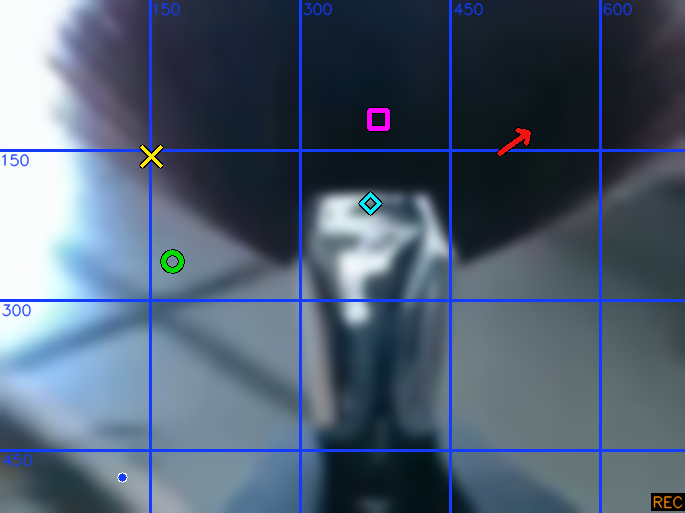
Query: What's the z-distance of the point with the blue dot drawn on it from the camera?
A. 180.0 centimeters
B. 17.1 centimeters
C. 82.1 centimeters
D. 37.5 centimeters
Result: D
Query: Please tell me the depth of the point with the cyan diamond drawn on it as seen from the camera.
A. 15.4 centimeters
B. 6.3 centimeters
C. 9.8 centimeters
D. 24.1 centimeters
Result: C
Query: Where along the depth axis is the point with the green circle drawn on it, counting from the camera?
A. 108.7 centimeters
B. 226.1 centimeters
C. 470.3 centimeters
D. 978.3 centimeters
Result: B
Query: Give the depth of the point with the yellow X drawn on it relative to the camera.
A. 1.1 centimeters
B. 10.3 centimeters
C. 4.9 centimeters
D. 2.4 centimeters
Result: B
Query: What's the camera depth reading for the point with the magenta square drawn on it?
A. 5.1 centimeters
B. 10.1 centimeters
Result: B
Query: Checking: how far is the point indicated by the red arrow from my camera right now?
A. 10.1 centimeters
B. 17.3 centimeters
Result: A
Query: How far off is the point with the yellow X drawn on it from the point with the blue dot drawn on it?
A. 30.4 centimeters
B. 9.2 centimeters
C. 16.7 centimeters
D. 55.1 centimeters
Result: A
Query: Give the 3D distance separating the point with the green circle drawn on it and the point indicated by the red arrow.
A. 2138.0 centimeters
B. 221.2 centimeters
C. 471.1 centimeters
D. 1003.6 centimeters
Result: B
